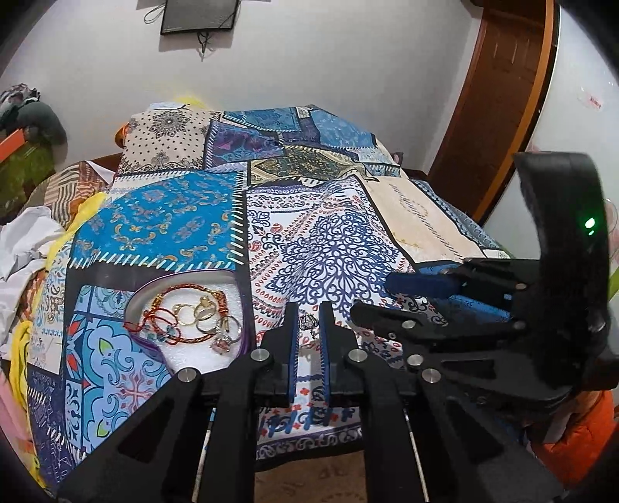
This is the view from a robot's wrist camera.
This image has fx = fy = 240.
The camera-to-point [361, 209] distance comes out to 26.7 centimetres.
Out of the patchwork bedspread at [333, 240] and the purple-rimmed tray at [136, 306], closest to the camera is the purple-rimmed tray.
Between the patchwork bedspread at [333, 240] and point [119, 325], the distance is 21.4 centimetres.
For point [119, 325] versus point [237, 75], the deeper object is point [237, 75].
